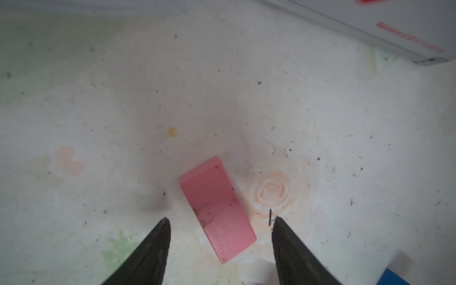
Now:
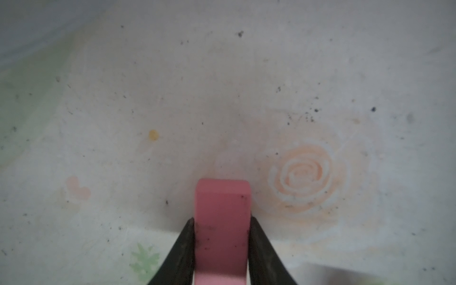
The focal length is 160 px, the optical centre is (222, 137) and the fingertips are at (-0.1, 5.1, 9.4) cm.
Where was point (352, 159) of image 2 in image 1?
[302, 187]
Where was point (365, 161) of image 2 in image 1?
[308, 190]
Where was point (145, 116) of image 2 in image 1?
[170, 114]
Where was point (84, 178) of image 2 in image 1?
[83, 152]
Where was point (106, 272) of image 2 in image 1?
[68, 259]
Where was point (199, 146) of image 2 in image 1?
[207, 152]
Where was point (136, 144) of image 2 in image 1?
[153, 135]
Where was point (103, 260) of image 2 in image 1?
[70, 245]
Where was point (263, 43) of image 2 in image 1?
[271, 95]
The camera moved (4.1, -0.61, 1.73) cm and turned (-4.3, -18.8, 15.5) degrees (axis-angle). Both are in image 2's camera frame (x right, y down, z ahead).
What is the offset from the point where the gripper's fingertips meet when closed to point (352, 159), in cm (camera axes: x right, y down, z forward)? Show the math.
Match in image 1: (302, 187)
Lens distortion: small
Without the rotation = (302, 187) rotated by (4.3, 18.8, -15.5) degrees = (394, 149)
Disparity in x = 394 − 352 = 42 px
Pixels from centre = 394 − 222 = 172 px
Depth = (focal length × move right − pixels from centre × move ahead) / disparity = (160 × 4.1 − 172 × 1.73) / 42 = (656 − 297.56) / 42 = 358.44 / 42 = 8.5 cm
Right of the camera = (x − centre x) × depth / focal length = (352 − 222) × 8.5 / 160 = 6.9 cm
Down from the camera = (y − centre y) × depth / focal length = (159 − 137) × 8.5 / 160 = 1.2 cm
Offset = (right, down, depth) − fingertips = (6.9, 1.2, 8.5) − (-0.1, 5.1, 9.4) = (7.0, -3.9, -0.9) cm
Between the fingers? no
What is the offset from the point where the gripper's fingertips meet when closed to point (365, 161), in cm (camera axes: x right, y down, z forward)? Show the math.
Match in image 1: (308, 190)
Lens distortion: small
Without the rotation = (308, 190) rotated by (4.3, 18.8, -15.5) degrees = (405, 151)
Disparity in x = 405 − 365 = 40 px
Pixels from centre = 405 − 222 = 183 px
Depth = (focal length × move right − pixels from centre × move ahead) / disparity = (160 × 4.1 − 183 × 1.73) / 40 = (656 − 316.59) / 40 = 339.41 / 40 = 8.5 cm
Right of the camera = (x − centre x) × depth / focal length = (365 − 222) × 8.5 / 160 = 7.6 cm
Down from the camera = (y − centre y) × depth / focal length = (161 − 137) × 8.5 / 160 = 1.3 cm
Offset = (right, down, depth) − fingertips = (7.6, 1.3, 8.5) − (-0.1, 5.1, 9.4) = (7.7, -3.8, -0.9) cm
Between the fingers? no
